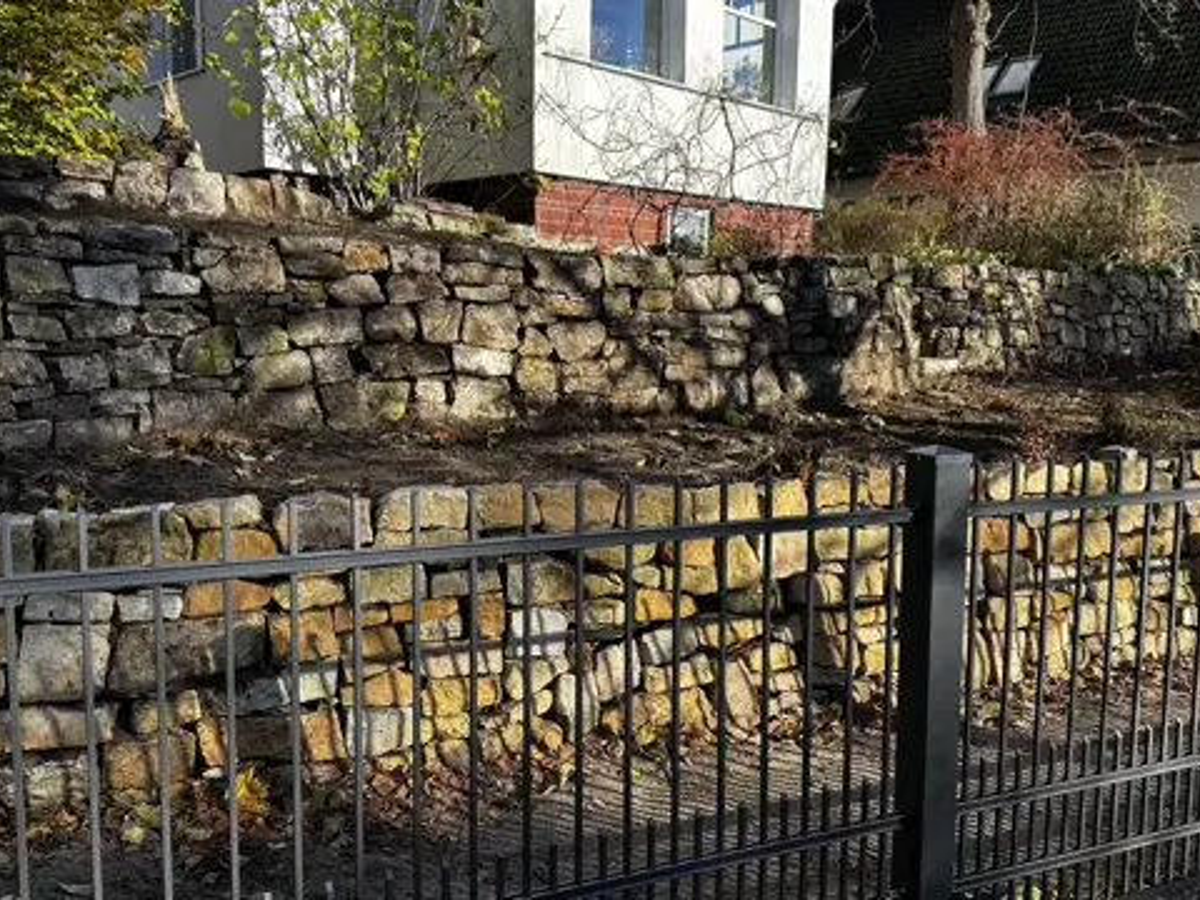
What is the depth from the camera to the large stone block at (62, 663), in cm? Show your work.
Opposite edges: (17, 664), (108, 664)
Physical span across the view ≈ 27.4 cm
Apparent span = 108 - 17 = 91 px
Focal length ≈ 1130 px
Distance = focal length · physical span / apparent span = 1130 · 27.4 / 91 = 340.2 cm
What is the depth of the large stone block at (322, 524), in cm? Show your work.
Opposite edges: (271, 524), (370, 516)
Physical span across the view ≈ 32.7 cm
Apparent span = √((370 - 271)² + (524 - 516)²) = 99 px
Distance = focal length · physical span / apparent span = 1130 · 32.7 / 99 = 373.2 cm
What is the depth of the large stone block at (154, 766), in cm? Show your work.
Opposite edges: (100, 762), (196, 762)
Physical span across the view ≈ 29.7 cm
Apparent span = 196 - 100 = 96 px
Distance = focal length · physical span / apparent span = 1130 · 29.7 / 96 = 349.6 cm
